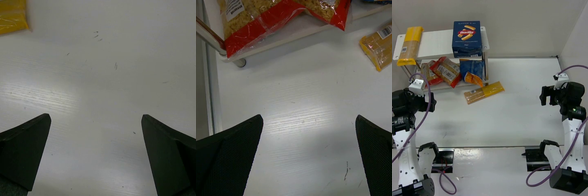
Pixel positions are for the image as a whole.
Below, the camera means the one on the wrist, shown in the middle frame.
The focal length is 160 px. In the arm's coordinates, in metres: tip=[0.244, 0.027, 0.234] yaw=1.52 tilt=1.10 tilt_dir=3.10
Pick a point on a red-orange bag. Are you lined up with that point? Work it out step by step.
Red-orange bag: pixel (265, 16)
Spot straight below the gripper: (315, 127)
Error right in the picture ~ -0.086 m
Error up in the picture ~ 0.189 m
Picture right, in the arm's axes = (cos(yaw), sin(yaw)) = (cos(1.52), sin(1.52)) = (0.051, 0.999)
Picture up, in the arm's axes = (-sin(yaw), cos(yaw)) = (-0.999, 0.051)
Move = error right * picture right + error up * picture up = -0.086 * (0.051, 0.999) + 0.189 * (-0.999, 0.051) = (-0.193, -0.076) m
New position = tip + move = (0.244, 0.027) + (-0.193, -0.076) = (0.051, -0.049) m
Distance to move = sqrt((-0.193)**2 + (-0.076)**2) = 0.207 m
Lined up (within 0.02 m)? 0.207 >= 0.02, so no
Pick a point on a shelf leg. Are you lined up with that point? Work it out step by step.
Shelf leg: pixel (204, 33)
Spot straight below the gripper: (315, 127)
Error right in the picture ~ -0.183 m
Error up in the picture ~ 0.149 m
Picture right, in the arm's axes = (cos(yaw), sin(yaw)) = (cos(1.52), sin(1.52)) = (0.051, 0.999)
Picture up, in the arm's axes = (-sin(yaw), cos(yaw)) = (-0.999, 0.051)
Move = error right * picture right + error up * picture up = -0.183 * (0.051, 0.999) + 0.149 * (-0.999, 0.051) = (-0.158, -0.175) m
New position = tip + move = (0.244, 0.027) + (-0.158, -0.175) = (0.086, -0.148) m
Distance to move = sqrt((-0.158)**2 + (-0.175)**2) = 0.236 m
Lined up (within 0.02 m)? 0.236 >= 0.02, so no
